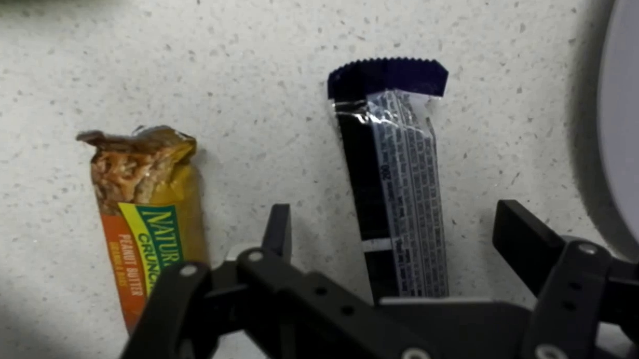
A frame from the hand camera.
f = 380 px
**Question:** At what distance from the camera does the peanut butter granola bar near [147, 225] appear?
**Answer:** approximately 168 millimetres

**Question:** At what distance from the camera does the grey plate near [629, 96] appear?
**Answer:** approximately 151 millimetres

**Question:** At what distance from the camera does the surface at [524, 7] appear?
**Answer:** approximately 147 millimetres

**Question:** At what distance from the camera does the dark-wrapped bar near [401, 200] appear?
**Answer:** approximately 163 millimetres

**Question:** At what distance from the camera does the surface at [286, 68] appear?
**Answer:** approximately 160 millimetres

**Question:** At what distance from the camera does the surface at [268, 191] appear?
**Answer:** approximately 182 millimetres

